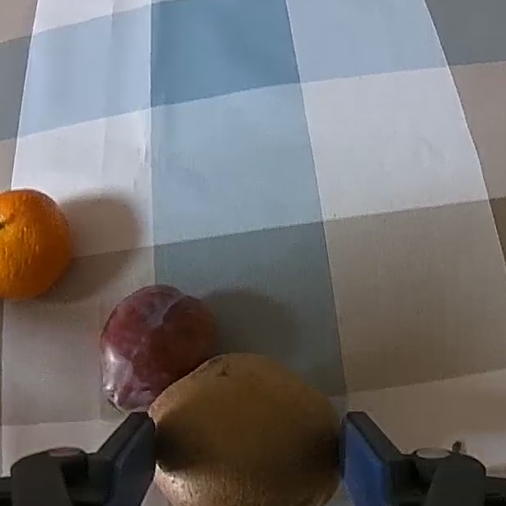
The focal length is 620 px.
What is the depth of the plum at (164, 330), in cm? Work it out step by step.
Real size ≈ 4.0 cm
Opposite edges: (102, 378), (202, 302)
Apparent size = √((202 - 102)² + (378 - 302)²) = 126 px
Depth = focal length × real size / apparent size = 620 × 4.0 / 126 = 19.7 cm
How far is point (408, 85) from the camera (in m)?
0.239
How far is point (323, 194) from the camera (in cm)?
22.7
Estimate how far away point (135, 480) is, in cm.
10.9
